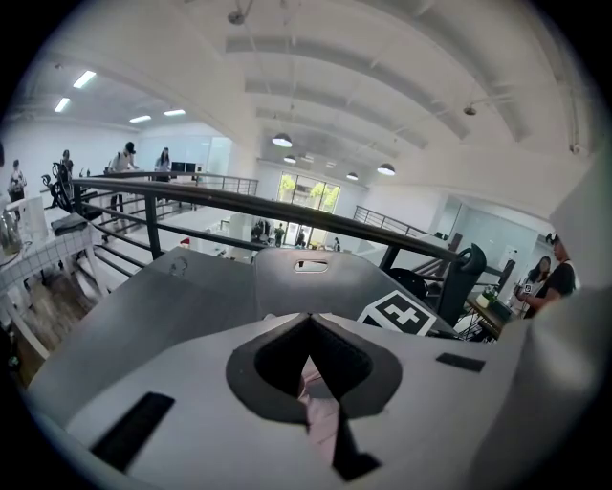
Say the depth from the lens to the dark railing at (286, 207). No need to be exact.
About 60 cm from the camera.
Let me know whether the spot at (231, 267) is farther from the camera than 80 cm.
no
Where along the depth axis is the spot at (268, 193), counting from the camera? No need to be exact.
604 cm.
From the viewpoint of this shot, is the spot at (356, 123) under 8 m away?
yes
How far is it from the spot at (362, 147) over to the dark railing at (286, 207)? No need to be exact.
About 564 cm apart.
